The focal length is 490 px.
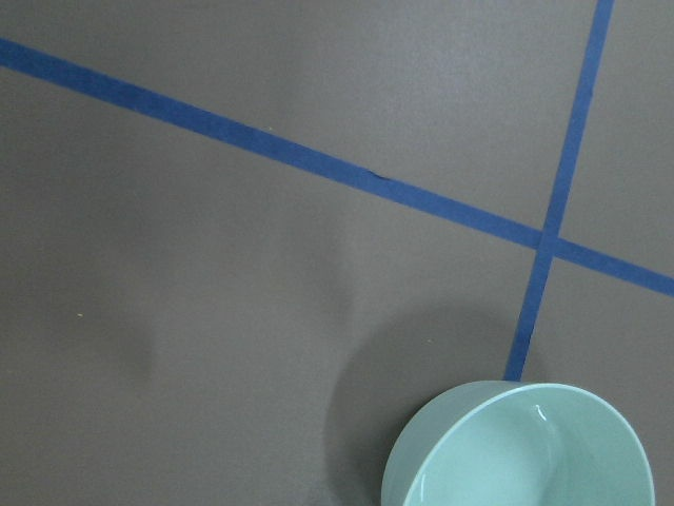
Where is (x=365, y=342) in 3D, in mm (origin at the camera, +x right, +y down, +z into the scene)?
(13, 39, 218)

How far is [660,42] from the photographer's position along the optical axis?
0.258 m

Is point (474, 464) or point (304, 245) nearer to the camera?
point (304, 245)

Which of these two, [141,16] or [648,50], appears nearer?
[141,16]

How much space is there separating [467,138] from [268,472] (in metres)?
0.174

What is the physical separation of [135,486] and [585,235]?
236 millimetres

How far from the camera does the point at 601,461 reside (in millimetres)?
220

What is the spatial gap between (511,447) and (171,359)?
0.536 feet

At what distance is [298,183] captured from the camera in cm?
20.8

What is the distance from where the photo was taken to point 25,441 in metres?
0.183

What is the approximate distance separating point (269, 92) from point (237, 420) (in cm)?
13.7

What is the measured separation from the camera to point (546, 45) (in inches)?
9.40

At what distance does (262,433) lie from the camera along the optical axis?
20.7 cm

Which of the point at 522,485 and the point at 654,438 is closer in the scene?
the point at 522,485

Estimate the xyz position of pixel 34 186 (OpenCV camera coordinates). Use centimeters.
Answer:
(-11.2, -2.6, 18.1)

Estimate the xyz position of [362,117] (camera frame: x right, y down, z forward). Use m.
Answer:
(0.011, -0.060, 0.214)

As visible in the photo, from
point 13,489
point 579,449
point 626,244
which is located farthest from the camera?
point 626,244

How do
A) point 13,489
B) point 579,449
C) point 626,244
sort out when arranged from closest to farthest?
point 13,489 < point 579,449 < point 626,244

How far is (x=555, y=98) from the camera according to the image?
0.791 feet

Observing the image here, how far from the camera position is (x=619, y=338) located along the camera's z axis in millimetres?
256

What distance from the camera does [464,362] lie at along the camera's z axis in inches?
9.14

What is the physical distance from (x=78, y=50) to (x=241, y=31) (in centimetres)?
6.2

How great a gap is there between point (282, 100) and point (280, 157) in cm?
2.4
